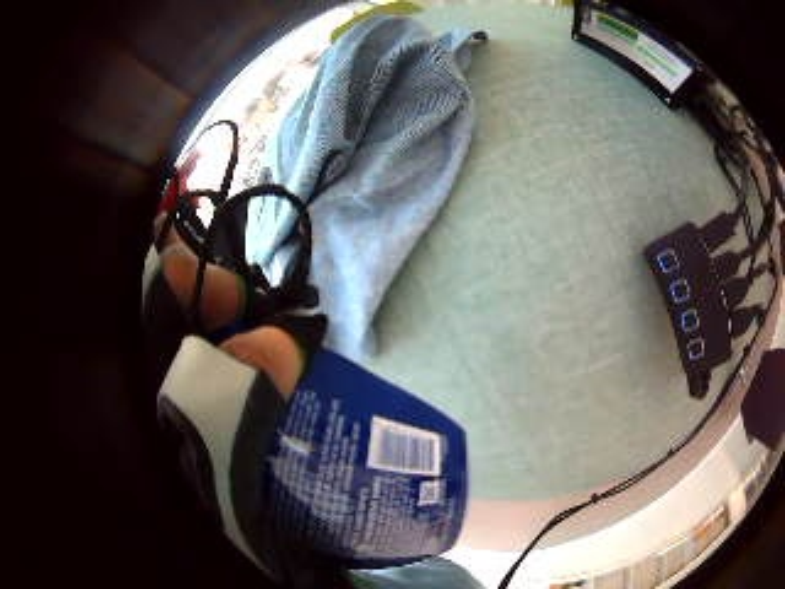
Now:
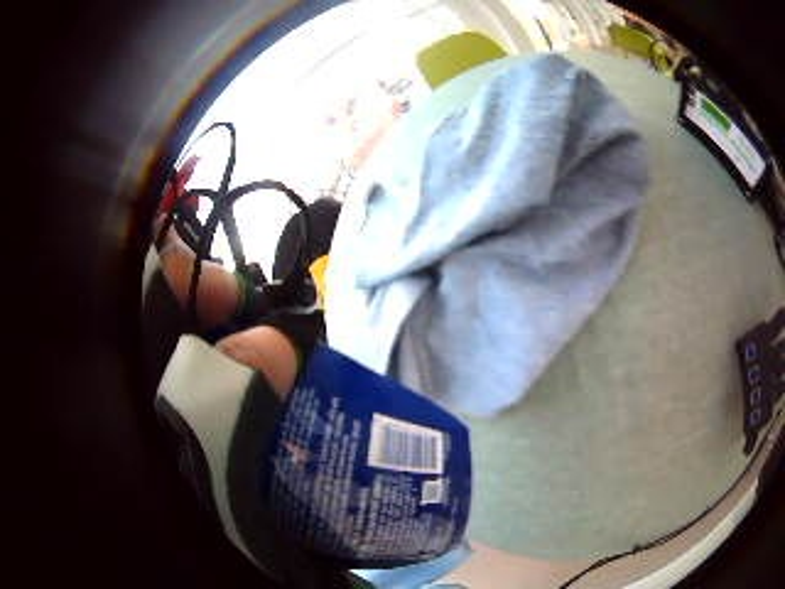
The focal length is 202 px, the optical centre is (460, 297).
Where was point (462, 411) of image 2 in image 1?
[349, 356]
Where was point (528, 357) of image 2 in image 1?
[362, 291]
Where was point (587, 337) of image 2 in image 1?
[429, 261]
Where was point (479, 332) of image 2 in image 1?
[335, 278]
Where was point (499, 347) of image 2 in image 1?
[345, 289]
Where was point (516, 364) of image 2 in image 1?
[356, 302]
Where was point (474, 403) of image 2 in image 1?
[350, 346]
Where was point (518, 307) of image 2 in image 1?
[348, 246]
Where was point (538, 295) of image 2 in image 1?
[364, 230]
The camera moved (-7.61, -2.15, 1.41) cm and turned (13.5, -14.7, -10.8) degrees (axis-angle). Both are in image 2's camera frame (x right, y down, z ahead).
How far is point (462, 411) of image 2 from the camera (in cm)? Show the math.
Same point in image 1: (349, 356)
Lens distortion: too large to triangulate
Depth ≈ 16.1 cm
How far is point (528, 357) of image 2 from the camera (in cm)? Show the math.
Same point in image 1: (362, 291)
Lens distortion: too large to triangulate
Depth ≈ 11.7 cm
